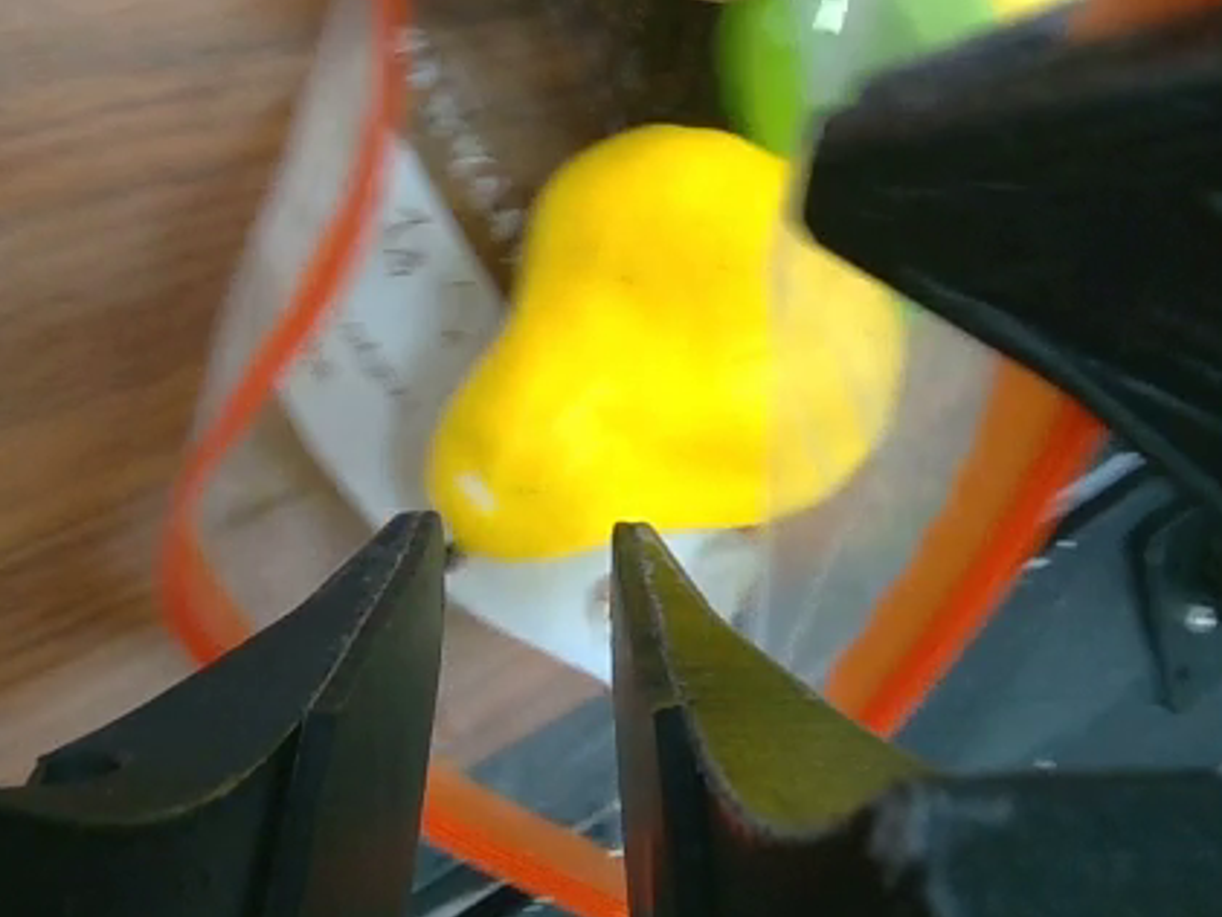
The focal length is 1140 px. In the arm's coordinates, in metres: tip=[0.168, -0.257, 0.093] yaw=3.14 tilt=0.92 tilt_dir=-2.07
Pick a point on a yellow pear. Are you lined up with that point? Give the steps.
Yellow pear: at (657, 364)
Spot straight below the gripper: (313, 460)
Error right in the image: about 0.037 m
Error up in the image: about 0.021 m
Image right, in the arm's axes = (cos(yaw), sin(yaw)) = (cos(3.14), sin(3.14)) = (-1.000, 0.002)
Image up, in the arm's axes = (-sin(yaw), cos(yaw)) = (-0.002, -1.000)
Move = error right * image right + error up * image up = 0.037 * (-1.000, 0.002) + 0.021 * (-0.002, -1.000) = (-0.037, -0.021) m
New position = tip + move = (0.168, -0.257) + (-0.037, -0.021) = (0.131, -0.278) m
Distance to move = sqrt((-0.037)^2 + (-0.021)^2) = 0.043 m
Lined up (within 0.02 m)? 0.043 >= 0.02, so no
